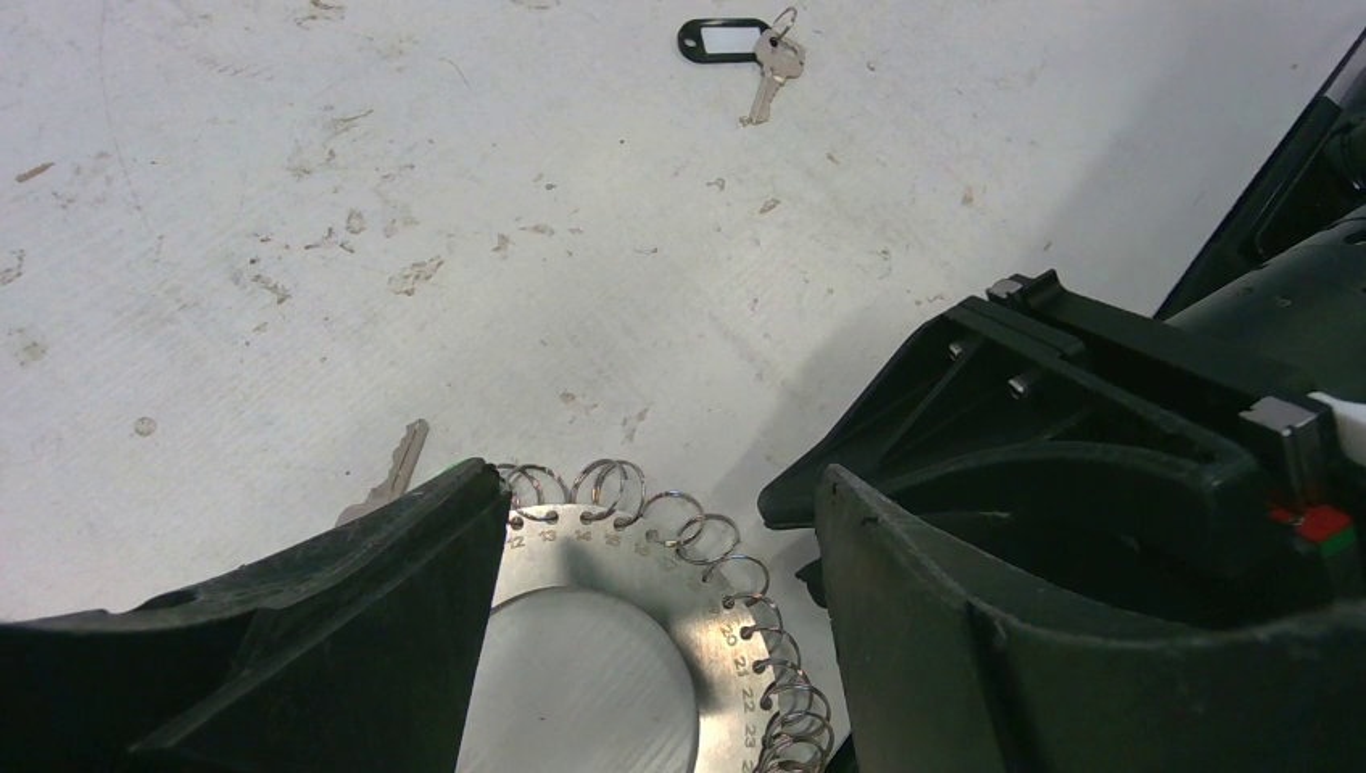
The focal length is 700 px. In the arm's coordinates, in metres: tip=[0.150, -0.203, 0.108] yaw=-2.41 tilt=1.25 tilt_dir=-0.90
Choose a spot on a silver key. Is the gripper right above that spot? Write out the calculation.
Silver key: at (409, 446)
Where the gripper would land: (613, 544)
Error right in the image ≈ -0.072 m
Error up in the image ≈ 0.030 m
Image right, in the arm's axes = (cos(yaw), sin(yaw)) = (cos(-2.41), sin(-2.41)) = (-0.744, -0.668)
Image up, in the arm's axes = (-sin(yaw), cos(yaw)) = (0.668, -0.744)
Move = error right × image right + error up × image up = -0.072 × (-0.744, -0.668) + 0.030 × (0.668, -0.744) = (0.074, 0.026) m
Goal = tip + move = (0.150, -0.203) + (0.074, 0.026) = (0.224, -0.177) m
Length of the move = √(0.074² + 0.026²) = 0.078 m
Lined up (within 0.02 m)? 0.078 ≥ 0.02, so no
